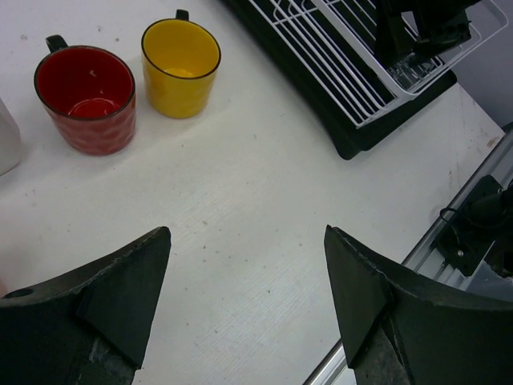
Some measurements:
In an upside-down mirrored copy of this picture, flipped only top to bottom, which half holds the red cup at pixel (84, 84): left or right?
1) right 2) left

2)

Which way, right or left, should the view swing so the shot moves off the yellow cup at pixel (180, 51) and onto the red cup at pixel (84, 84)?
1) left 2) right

1)

